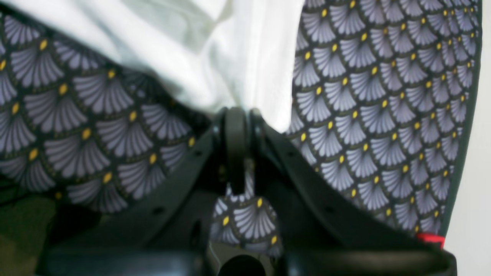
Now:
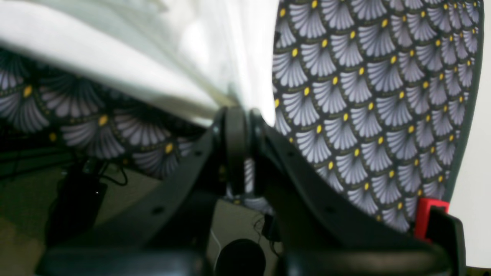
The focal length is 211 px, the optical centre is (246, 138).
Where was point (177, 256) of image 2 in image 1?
on the gripper
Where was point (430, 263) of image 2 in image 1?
on the gripper
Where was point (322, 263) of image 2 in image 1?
on the gripper
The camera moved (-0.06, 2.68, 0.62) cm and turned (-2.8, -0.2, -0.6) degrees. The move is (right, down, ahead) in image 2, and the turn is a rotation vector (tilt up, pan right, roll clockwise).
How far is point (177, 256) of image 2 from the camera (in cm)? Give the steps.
Same point in image 1: it moves with the camera, so can't triangulate
Estimated depth: about 3.7 cm
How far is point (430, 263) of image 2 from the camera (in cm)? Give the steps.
Same point in image 1: it moves with the camera, so can't triangulate
Estimated depth: about 3.9 cm
